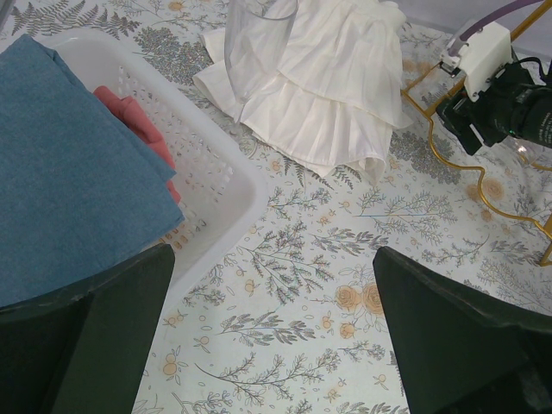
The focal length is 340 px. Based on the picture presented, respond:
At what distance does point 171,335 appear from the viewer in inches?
13.62

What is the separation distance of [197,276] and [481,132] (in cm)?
38.8

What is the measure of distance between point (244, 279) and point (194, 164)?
0.462 ft

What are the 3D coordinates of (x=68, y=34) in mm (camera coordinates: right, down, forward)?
(-201, -169, 318)

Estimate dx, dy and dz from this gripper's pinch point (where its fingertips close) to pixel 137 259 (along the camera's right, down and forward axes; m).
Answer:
(-0.048, -0.001, -0.027)

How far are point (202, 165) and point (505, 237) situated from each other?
0.460 metres

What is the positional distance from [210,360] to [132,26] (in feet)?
1.501

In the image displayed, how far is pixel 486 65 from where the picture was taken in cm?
36.4

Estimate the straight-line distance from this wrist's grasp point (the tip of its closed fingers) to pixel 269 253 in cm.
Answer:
25.6

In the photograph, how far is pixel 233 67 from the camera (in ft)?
0.996

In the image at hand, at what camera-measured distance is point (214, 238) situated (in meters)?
0.317

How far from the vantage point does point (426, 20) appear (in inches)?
26.05

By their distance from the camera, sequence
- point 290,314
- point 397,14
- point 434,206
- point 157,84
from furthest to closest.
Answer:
point 397,14 > point 434,206 > point 290,314 > point 157,84

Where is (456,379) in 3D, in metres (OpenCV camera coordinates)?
(0.044, 0.042, 0.082)

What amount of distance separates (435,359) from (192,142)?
295mm

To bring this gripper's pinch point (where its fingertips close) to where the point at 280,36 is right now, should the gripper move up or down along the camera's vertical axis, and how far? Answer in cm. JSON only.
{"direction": "up", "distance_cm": 16.0}

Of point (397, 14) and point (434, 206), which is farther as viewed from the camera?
point (397, 14)

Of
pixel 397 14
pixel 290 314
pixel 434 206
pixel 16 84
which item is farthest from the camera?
pixel 397 14

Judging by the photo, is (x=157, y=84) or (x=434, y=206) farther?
(x=434, y=206)

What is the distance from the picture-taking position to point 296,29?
498 mm

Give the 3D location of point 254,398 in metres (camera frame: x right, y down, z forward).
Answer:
(-0.025, 0.193, 0.344)

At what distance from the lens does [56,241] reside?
292 millimetres

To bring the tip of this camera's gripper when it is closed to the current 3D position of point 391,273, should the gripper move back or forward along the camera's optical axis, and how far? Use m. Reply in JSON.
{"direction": "back", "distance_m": 0.020}

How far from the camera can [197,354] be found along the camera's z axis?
0.346 meters

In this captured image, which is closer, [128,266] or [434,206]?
[128,266]

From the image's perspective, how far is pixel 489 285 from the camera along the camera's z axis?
18.30 inches

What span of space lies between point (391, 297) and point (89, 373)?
0.103 m
